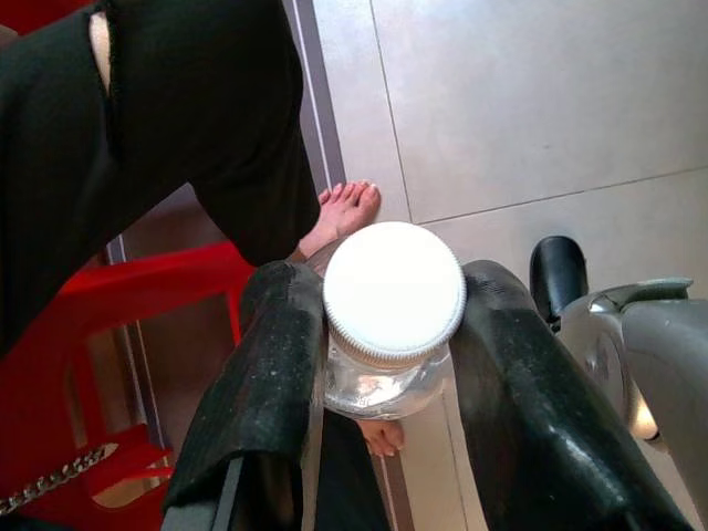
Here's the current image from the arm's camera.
Weighing the black trouser leg at pixel (x=188, y=123) against the point at (x=618, y=217) for camera distance, the nearer is the black trouser leg at pixel (x=188, y=123).
A string stretched from the point at (x=364, y=232) to the white screw lid at pixel (x=394, y=290) would measure 1.4 cm.
The picture puts the point at (x=568, y=69) at a depth of 60.2 cm.
The white screw lid at pixel (x=394, y=290) sits 8.5 cm from the camera.
The estimated depth of the point at (x=162, y=118) from the camera is 23.5 cm.
The real-world distance between the point at (x=393, y=212) and the black trouser leg at pixel (x=188, y=123) is approximately 45.8 cm.
The distance between the lens and the point at (x=375, y=326) is 8.2 cm.
